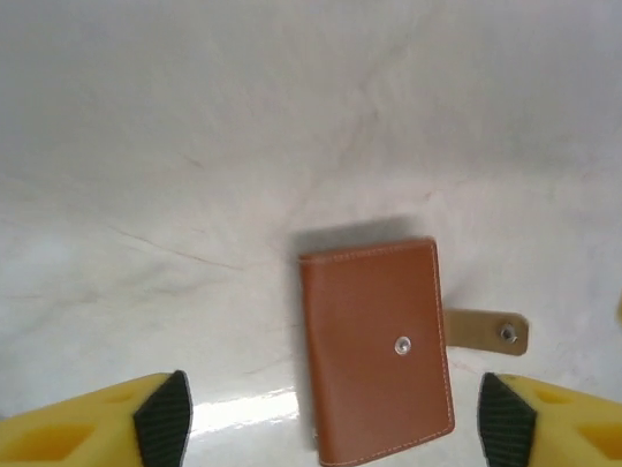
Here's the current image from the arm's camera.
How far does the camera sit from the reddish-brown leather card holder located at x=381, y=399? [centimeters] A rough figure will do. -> 22 centimeters.
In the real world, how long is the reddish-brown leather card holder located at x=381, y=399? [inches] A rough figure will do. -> 4 inches.
